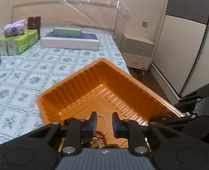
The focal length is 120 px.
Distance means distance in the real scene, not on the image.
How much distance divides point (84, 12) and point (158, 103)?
5.093 ft

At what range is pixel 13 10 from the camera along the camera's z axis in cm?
120.7

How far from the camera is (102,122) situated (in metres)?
0.264

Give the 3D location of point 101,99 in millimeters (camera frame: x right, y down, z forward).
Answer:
(-7, 35, 311)

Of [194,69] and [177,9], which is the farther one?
[177,9]

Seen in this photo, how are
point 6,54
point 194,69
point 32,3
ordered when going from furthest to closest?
point 32,3 > point 194,69 > point 6,54

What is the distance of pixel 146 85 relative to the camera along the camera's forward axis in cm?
146.4

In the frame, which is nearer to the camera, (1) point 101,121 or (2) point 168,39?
(1) point 101,121

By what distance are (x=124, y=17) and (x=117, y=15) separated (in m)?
0.110

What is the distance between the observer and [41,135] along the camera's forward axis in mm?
75

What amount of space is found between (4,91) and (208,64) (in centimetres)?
133.8

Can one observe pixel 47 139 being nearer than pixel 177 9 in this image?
Yes

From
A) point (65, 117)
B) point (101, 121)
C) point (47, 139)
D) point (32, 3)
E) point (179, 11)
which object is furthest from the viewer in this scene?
point (32, 3)

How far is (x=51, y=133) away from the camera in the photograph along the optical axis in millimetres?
75

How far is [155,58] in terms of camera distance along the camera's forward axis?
173.0cm

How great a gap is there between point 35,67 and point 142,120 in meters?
0.448

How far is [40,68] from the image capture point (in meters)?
0.461

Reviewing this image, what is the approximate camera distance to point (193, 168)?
0.118ft

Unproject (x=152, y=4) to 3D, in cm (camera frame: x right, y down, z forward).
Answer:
(67.5, -114.7, 137.7)

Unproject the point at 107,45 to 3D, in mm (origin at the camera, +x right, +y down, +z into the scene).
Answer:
(21, -280, 858)

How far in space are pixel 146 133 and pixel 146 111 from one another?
0.546 ft

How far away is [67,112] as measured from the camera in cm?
29.9

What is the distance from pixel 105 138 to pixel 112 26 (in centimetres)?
153.9
